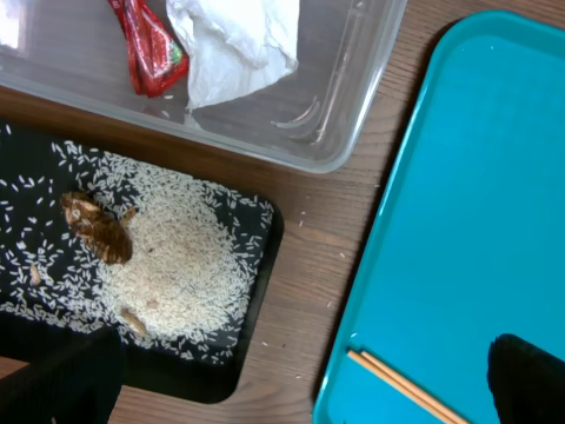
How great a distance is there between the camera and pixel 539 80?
29.8 centimetres

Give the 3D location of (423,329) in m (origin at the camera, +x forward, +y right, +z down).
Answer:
(0.347, 0.131, 0.109)

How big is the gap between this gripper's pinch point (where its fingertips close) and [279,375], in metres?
0.295

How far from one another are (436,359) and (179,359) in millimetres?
241

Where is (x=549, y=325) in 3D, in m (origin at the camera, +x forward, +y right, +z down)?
(0.342, 0.252, 0.108)

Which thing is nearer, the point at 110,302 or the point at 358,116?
the point at 358,116

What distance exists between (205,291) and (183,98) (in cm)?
16.4

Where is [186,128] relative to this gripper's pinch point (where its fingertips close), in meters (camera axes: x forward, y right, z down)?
(0.196, -0.077, -0.096)

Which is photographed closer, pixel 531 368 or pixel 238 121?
pixel 531 368

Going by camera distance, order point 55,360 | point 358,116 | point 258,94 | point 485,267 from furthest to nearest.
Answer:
point 485,267
point 258,94
point 358,116
point 55,360

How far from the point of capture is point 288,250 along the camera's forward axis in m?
0.338

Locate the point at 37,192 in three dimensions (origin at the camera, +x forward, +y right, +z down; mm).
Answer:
(332, -205, -16)

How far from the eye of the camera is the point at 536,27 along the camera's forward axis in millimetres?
281

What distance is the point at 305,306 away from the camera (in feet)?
1.143

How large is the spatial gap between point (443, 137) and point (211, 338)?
0.270 meters

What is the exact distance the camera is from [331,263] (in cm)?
33.9

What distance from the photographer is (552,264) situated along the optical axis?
32.9 cm

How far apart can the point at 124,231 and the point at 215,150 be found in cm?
10.4

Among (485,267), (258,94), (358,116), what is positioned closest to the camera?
(358,116)

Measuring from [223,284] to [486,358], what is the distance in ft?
0.850

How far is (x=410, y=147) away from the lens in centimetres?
31.2

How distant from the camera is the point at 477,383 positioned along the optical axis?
357 mm

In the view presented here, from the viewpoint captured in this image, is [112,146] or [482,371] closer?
[112,146]

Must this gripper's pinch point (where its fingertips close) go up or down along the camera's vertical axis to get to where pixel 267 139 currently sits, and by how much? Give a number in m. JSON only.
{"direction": "up", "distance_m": 0.093}

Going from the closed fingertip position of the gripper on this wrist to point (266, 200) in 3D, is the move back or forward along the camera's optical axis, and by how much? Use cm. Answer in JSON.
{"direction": "forward", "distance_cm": 22.7}

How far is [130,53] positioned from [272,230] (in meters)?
0.171

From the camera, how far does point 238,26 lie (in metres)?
0.266
